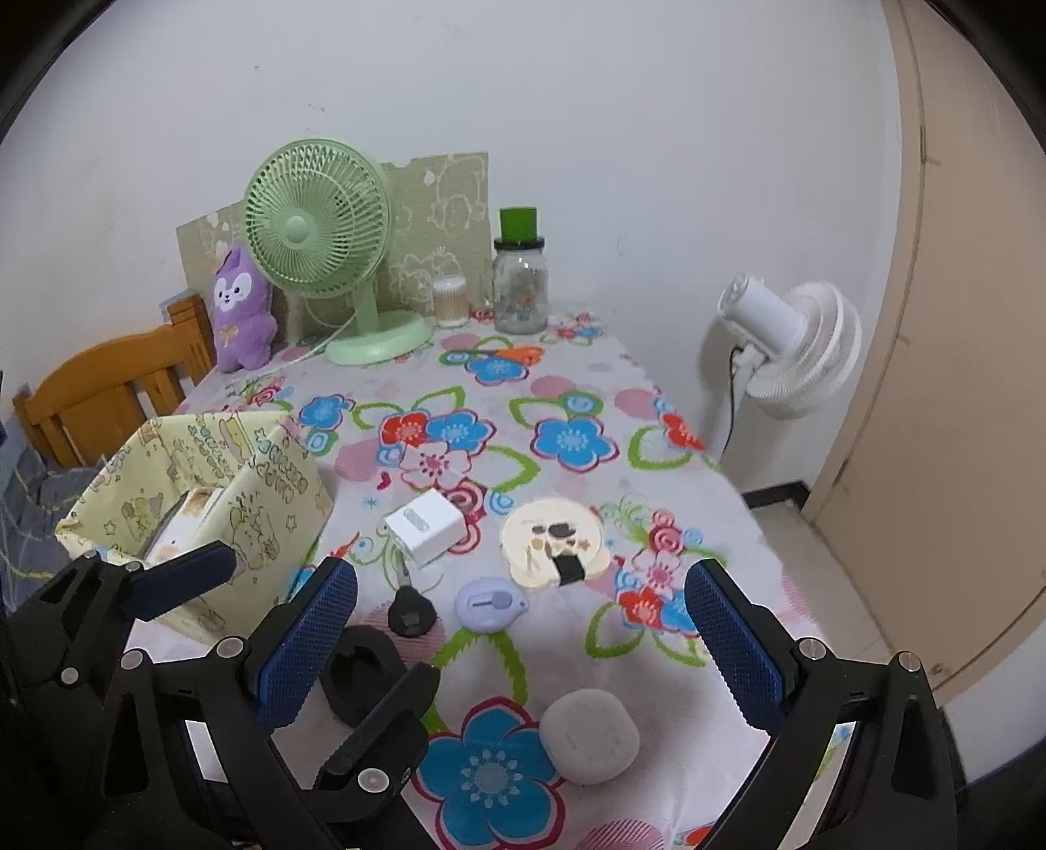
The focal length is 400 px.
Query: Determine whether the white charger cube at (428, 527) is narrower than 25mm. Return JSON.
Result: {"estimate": false}
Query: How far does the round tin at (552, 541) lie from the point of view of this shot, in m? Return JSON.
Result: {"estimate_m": 0.273}
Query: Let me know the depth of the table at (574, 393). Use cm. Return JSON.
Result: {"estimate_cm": 44.5}
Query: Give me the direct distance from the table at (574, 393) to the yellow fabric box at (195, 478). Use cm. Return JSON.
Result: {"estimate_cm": 41.3}
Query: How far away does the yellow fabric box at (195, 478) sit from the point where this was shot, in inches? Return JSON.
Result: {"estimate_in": 11.6}
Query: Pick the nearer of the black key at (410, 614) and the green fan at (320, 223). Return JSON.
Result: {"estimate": "black key"}
